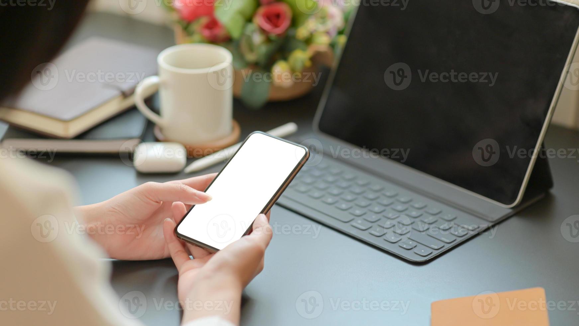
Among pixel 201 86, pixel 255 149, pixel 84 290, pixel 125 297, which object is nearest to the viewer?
pixel 84 290

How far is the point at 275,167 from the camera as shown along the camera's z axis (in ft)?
2.11

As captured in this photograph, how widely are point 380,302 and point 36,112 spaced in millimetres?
617

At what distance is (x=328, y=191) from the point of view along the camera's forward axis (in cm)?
75

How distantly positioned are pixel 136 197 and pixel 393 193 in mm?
355

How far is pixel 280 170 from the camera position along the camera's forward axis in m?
0.64

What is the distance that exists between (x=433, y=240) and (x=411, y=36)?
0.32 meters

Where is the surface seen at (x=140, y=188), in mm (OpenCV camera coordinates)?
(-178, 30, 627)

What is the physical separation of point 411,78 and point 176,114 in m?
0.38

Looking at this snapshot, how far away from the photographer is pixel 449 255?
2.09ft

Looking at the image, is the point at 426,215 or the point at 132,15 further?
the point at 132,15

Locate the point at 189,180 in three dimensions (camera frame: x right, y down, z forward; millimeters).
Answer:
(-127, 22, 666)

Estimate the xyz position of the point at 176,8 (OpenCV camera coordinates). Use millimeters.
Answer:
(-214, -293, 996)

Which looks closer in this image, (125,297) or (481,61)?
(125,297)

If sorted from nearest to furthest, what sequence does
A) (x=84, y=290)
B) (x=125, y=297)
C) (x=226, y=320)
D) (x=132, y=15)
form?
(x=84, y=290) < (x=226, y=320) < (x=125, y=297) < (x=132, y=15)

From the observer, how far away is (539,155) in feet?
2.33

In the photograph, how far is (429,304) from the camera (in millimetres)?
563

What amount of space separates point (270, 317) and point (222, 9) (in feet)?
1.91

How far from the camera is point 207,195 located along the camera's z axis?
620 millimetres

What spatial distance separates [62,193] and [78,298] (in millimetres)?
57

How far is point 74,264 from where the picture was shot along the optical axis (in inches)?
11.2

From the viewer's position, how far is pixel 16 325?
0.30 m

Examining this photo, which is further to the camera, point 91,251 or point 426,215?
point 426,215
